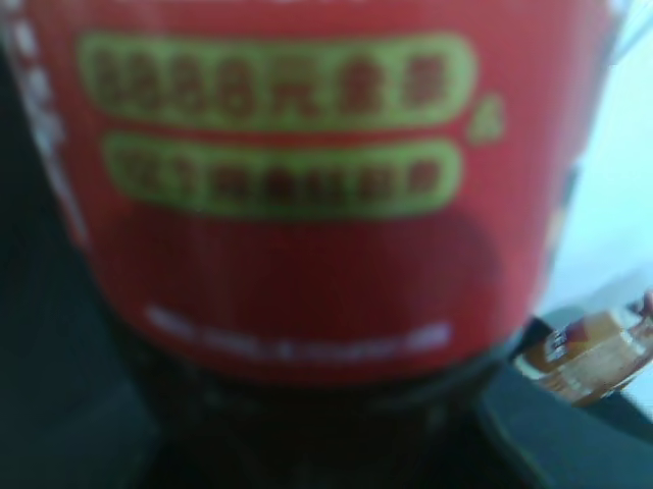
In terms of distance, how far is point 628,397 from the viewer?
42.2 cm

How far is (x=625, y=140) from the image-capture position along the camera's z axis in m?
0.383

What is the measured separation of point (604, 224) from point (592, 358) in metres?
0.121

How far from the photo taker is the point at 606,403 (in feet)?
1.332

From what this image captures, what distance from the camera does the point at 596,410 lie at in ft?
1.308

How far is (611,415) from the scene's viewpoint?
0.402 m

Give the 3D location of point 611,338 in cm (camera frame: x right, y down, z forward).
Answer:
(19.6, 7.8, 34.9)

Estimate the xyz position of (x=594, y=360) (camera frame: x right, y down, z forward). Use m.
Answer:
(0.187, 0.095, 0.357)

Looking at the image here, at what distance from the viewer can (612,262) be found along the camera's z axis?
43.0 cm

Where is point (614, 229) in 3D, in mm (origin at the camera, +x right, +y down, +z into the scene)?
(237, 3, 418)

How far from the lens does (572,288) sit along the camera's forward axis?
45.6 cm

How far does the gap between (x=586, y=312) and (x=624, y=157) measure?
5.96 inches

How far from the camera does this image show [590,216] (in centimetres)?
42.2

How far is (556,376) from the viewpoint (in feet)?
1.231
